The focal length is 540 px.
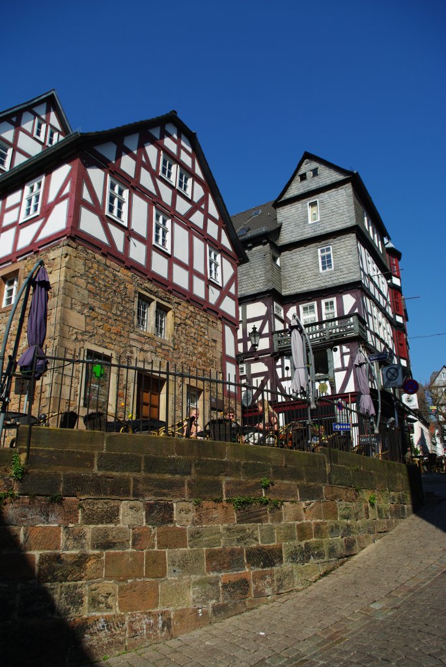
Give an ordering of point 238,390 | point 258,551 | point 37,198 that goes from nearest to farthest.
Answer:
point 258,551 < point 37,198 < point 238,390

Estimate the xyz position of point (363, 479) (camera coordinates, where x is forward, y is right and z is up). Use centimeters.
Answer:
(1116, 288, -298)

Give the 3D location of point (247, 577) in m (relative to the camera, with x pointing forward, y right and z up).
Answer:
(8.08, 0.37, -3.61)

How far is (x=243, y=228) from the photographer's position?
32188mm

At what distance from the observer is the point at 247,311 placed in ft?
91.9

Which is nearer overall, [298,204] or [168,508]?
[168,508]

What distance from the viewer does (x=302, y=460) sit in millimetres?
9586

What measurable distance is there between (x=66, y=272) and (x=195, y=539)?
7.44m

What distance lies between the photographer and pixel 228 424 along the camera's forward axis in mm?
9289

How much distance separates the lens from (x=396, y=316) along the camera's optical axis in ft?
125

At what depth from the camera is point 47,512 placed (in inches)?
265

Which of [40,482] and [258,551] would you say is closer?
[40,482]

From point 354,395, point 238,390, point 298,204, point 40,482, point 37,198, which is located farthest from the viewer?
point 298,204

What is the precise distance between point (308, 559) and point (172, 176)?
42.3 ft

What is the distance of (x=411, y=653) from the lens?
590 cm

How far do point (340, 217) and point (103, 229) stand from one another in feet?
55.1

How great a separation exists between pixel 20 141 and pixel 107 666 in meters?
20.4

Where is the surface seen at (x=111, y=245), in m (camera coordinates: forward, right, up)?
(14.38, -2.96, 2.33)

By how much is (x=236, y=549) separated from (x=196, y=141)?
15071mm

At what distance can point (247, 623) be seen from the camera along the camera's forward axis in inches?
293

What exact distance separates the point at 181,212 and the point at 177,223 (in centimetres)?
60

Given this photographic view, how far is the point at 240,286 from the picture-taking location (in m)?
28.8

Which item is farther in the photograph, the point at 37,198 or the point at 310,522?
the point at 37,198
